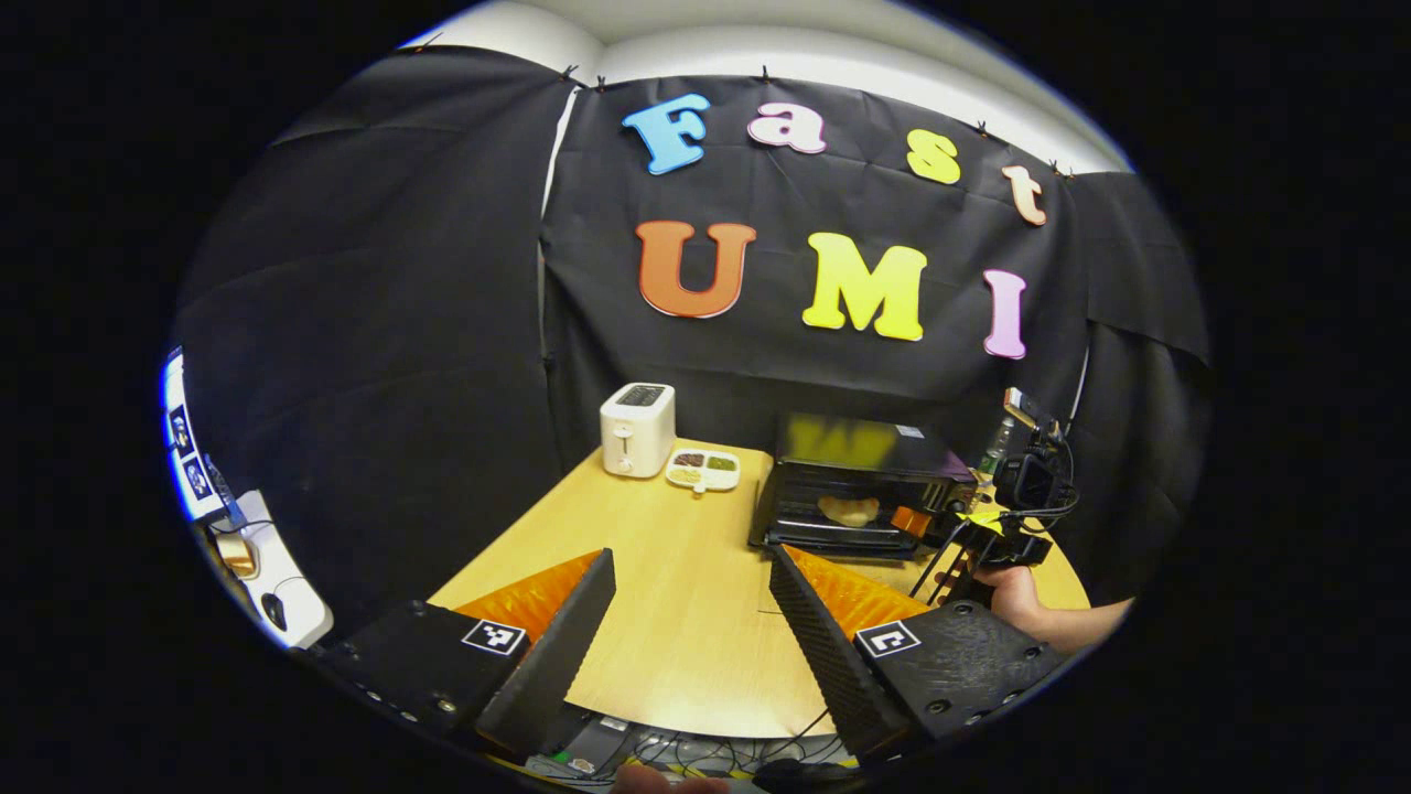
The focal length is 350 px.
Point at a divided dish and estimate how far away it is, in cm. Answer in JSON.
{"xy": [704, 469], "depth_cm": 76.9}
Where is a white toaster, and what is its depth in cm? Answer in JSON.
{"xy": [637, 428], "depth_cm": 67.0}
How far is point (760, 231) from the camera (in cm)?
84.6
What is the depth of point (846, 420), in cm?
63.0
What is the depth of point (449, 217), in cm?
50.2
